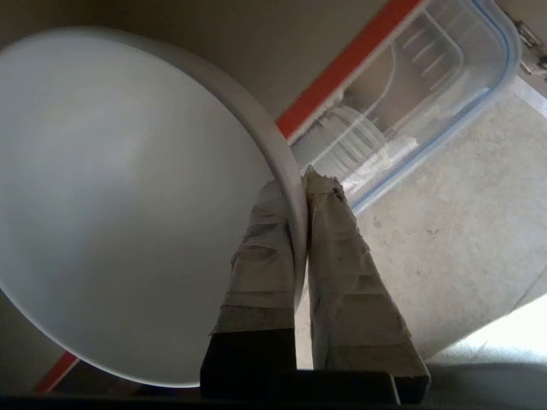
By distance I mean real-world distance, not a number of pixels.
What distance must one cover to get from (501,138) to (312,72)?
1.793ft

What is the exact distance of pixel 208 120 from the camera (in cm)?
15.1

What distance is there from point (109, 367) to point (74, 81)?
121mm

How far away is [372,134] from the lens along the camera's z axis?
35.2 centimetres

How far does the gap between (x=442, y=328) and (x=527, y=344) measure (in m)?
0.140

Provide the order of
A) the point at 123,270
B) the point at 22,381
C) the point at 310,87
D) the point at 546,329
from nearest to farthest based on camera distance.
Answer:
the point at 310,87 < the point at 123,270 < the point at 22,381 < the point at 546,329

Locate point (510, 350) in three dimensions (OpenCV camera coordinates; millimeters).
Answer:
(431, 265, 662)

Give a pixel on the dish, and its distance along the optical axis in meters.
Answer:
[100, 200], 0.174 meters

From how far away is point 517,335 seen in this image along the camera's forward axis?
650mm

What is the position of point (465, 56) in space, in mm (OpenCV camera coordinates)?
(159, -123, 303)

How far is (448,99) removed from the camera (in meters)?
0.313

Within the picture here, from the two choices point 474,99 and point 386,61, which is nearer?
point 474,99

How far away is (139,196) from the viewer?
0.592 ft

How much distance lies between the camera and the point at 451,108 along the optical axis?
1.024 ft

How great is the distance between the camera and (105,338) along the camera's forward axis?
0.166 meters

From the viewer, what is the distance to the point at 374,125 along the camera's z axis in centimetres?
35.2

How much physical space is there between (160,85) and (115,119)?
2.9 centimetres

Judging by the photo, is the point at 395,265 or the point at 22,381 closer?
the point at 22,381
